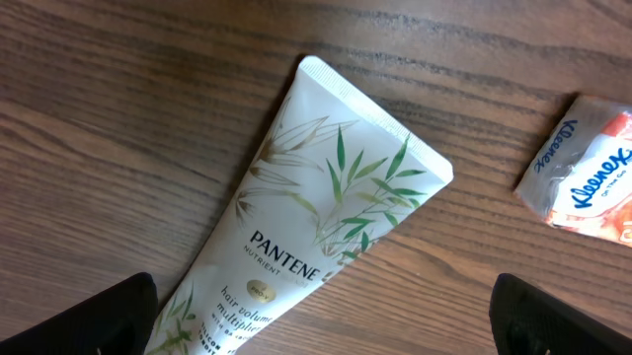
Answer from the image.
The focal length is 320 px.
> How far must the end effector travel sideways and vertically to aim directly at the packet at (574,188)? No need to be exact. Write numbers in words.
four inches to the right / zero inches up
> does the white Pantene tube at (343,174) fall within 0.77 inches of gripper tips
no
